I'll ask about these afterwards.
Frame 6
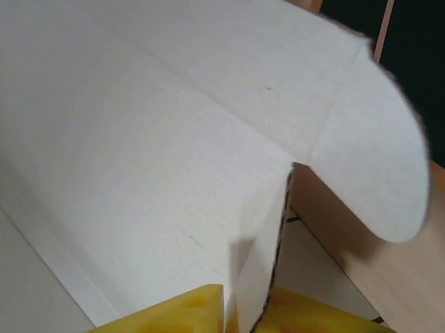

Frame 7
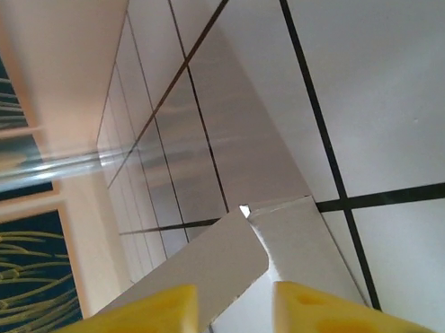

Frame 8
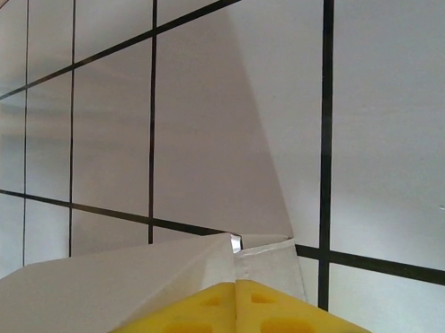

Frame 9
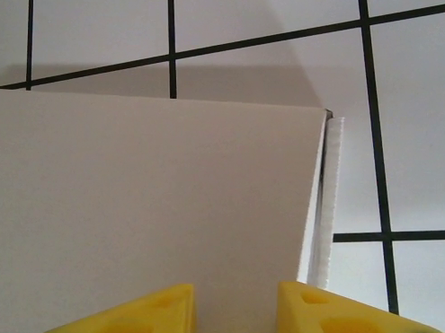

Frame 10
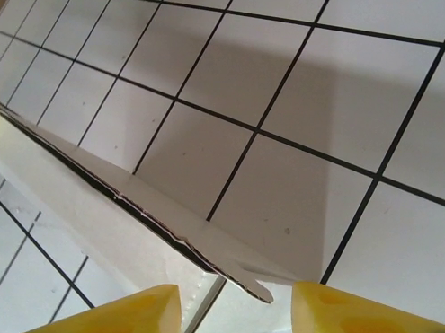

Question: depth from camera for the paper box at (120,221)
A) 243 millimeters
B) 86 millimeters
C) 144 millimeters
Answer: C)

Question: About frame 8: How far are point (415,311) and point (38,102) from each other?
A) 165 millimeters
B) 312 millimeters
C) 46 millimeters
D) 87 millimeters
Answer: B)

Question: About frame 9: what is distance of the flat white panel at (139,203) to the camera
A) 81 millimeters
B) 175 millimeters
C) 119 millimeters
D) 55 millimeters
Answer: C)

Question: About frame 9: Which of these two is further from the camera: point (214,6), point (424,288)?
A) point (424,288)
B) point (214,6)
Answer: B)

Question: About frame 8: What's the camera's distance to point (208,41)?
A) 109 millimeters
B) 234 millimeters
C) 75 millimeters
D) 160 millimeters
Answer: D)

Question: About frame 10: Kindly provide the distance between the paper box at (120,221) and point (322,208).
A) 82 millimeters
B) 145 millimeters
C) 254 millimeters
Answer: B)

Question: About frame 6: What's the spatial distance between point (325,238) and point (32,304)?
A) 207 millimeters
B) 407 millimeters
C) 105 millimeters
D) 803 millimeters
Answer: A)

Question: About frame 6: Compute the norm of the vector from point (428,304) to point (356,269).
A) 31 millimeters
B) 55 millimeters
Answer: B)

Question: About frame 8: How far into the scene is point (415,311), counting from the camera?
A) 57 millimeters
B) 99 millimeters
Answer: B)

